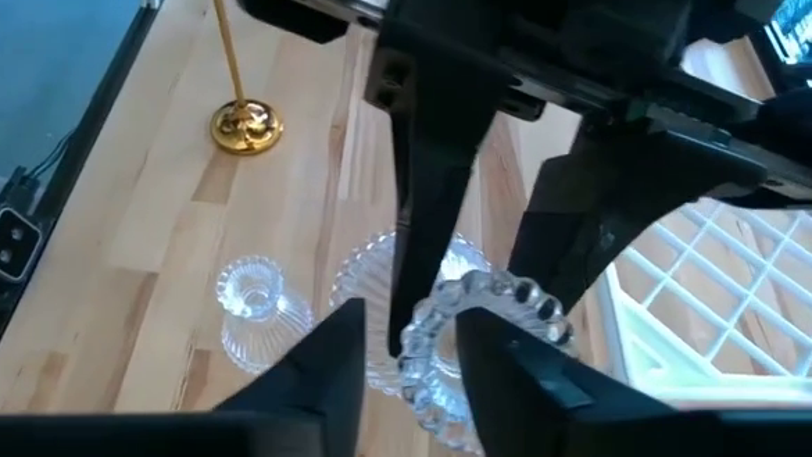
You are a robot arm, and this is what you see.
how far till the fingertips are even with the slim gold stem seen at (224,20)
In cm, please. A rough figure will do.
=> Along where the gripper points, the separation between its tips and the slim gold stem seen at (224,20) is 27 cm.
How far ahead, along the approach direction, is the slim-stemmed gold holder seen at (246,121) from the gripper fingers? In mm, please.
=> Along the gripper's pointing direction, the slim-stemmed gold holder seen at (246,121) lies ahead of the fingertips by 337 mm.
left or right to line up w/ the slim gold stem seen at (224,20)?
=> In this image, the slim gold stem seen at (224,20) sits on the gripper's left.
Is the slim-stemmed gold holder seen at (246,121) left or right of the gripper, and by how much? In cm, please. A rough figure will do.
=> The TCP must translate sideways to align with the slim-stemmed gold holder seen at (246,121), by 13 cm left.
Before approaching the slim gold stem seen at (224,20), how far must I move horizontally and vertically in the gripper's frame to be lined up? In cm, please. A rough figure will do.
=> The in-plane displacement from the gripper axis to the slim gold stem seen at (224,20) amounts to 12 cm left and 9 cm up.
